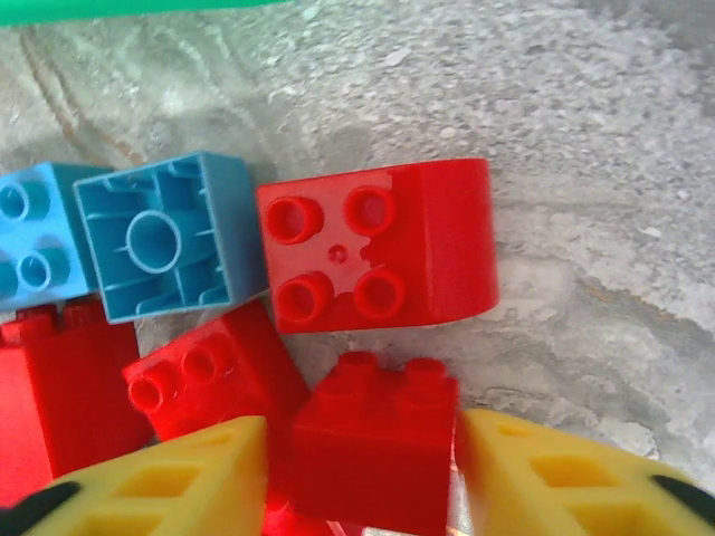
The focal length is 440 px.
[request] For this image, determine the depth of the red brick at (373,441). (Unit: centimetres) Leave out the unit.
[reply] 7.6
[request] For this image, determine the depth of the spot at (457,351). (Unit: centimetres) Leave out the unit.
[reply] 10.5
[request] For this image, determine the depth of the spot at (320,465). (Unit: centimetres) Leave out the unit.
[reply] 7.9
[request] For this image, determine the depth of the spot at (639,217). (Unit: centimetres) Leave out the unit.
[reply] 9.2
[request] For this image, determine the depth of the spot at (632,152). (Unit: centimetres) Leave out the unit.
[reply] 9.0
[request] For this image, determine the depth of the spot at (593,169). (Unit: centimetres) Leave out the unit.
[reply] 9.2
